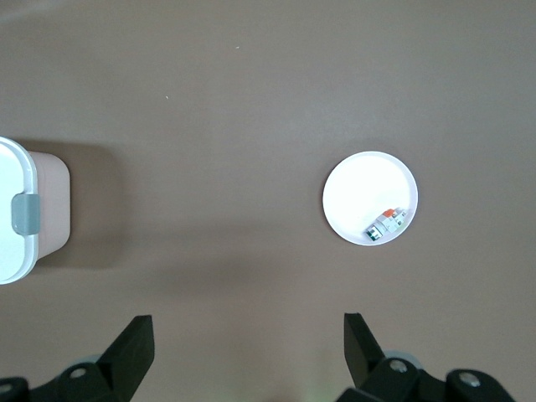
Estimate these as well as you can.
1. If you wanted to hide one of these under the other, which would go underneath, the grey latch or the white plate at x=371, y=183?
The grey latch
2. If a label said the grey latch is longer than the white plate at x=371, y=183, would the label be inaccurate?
Yes
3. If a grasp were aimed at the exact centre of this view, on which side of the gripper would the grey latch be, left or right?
Left
